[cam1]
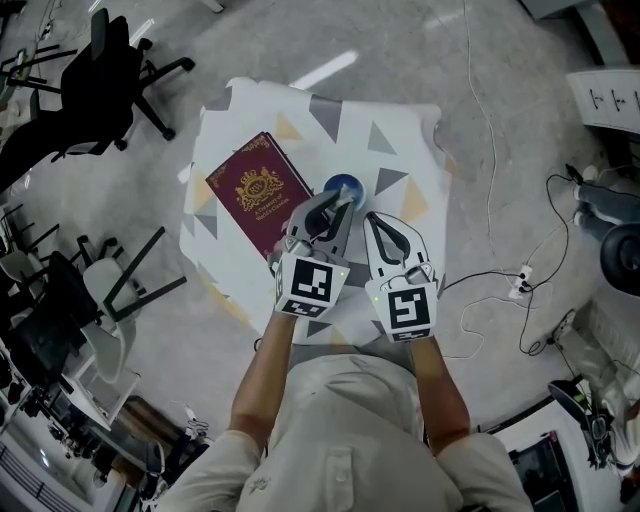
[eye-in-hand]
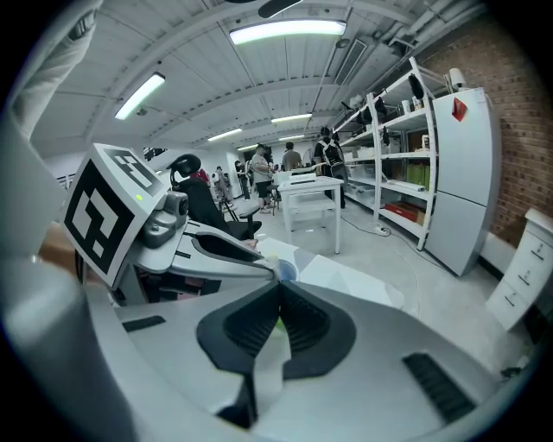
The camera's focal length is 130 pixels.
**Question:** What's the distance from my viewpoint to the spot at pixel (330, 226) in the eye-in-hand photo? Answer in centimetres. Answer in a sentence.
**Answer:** The camera depth at the spot at pixel (330, 226) in the eye-in-hand photo is 200 cm.

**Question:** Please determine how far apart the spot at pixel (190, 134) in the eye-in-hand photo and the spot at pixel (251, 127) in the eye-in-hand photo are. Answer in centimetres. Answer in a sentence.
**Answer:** Measured point to point, the spot at pixel (190, 134) in the eye-in-hand photo and the spot at pixel (251, 127) in the eye-in-hand photo are 216 cm apart.

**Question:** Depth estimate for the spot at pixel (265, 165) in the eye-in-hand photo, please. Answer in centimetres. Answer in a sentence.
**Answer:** Relative to the camera, the spot at pixel (265, 165) in the eye-in-hand photo sits at a depth of 288 cm.

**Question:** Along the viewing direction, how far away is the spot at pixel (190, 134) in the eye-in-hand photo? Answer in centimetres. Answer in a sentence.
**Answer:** The spot at pixel (190, 134) in the eye-in-hand photo appears at a camera distance of 355 cm.

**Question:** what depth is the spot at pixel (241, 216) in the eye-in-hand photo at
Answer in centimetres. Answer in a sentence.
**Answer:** The estimated depth of the spot at pixel (241, 216) in the eye-in-hand photo from the camera is 106 cm.

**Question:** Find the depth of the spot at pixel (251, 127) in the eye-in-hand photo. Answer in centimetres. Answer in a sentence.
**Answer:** Looking through the camera, the spot at pixel (251, 127) in the eye-in-hand photo is about 408 cm away.

